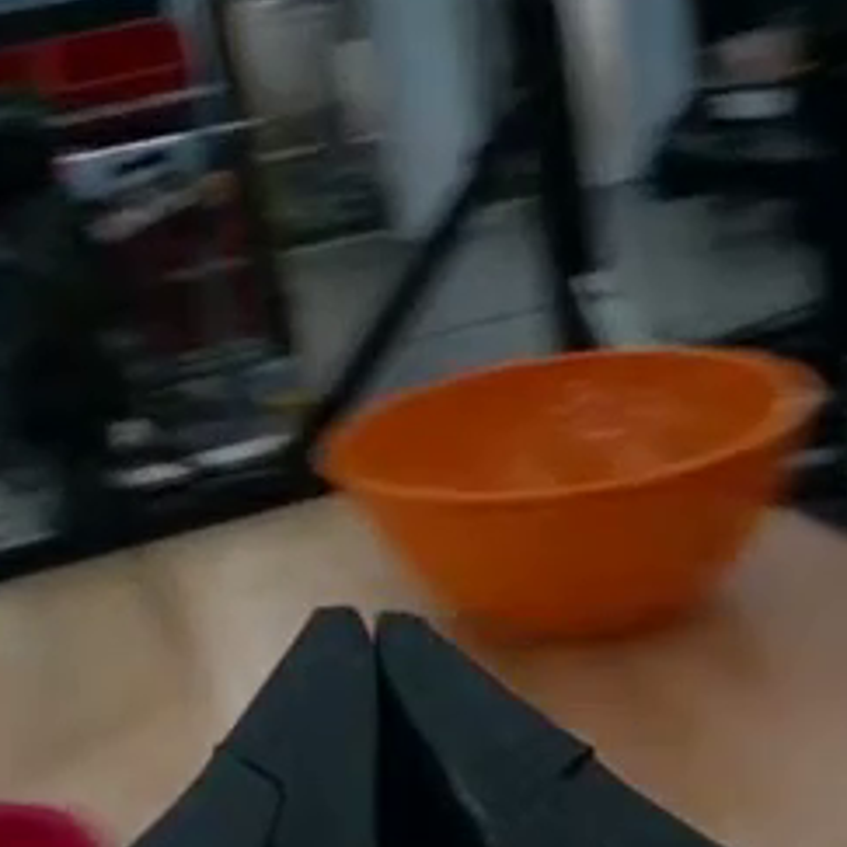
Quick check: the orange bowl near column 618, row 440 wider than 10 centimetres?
yes
